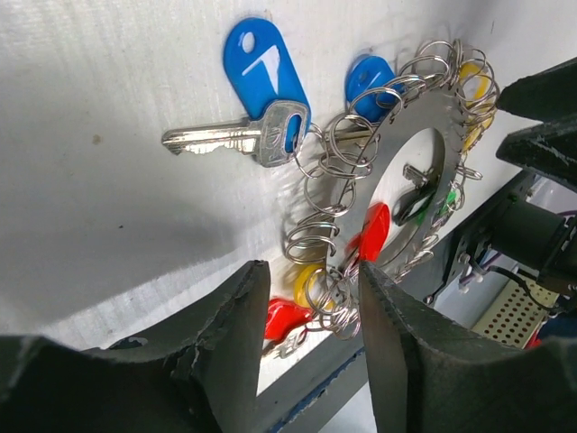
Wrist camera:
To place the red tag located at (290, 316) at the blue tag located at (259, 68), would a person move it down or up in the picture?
up
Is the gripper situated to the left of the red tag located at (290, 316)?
Nope
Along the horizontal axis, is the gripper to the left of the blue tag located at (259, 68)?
Nope
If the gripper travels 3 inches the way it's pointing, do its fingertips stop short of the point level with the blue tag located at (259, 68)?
Nope
